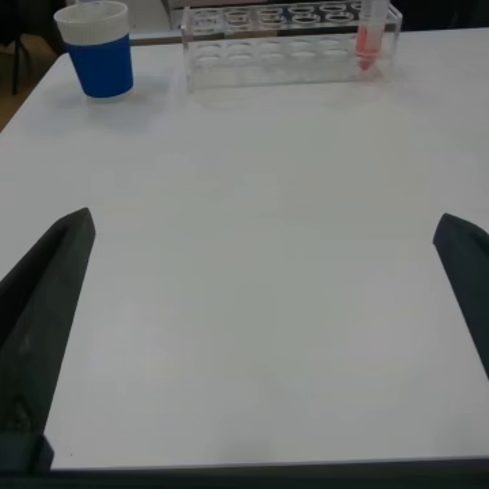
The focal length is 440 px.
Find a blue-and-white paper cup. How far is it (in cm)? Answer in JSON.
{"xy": [107, 76], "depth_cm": 48.4}
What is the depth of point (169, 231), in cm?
33.7
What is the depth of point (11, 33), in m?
2.385
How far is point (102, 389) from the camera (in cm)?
24.4
